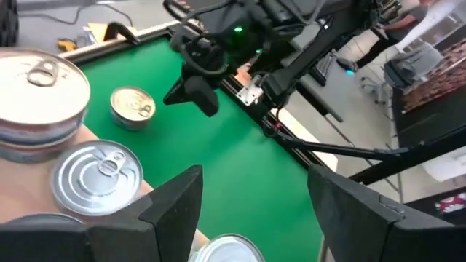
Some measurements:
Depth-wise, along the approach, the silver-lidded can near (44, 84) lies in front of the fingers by 0.11 metres.
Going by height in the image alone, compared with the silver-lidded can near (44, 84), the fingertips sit lower.
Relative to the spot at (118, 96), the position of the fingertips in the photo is lower.
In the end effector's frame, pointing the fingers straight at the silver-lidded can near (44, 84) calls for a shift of 0.18 metres left and 0.03 metres up.
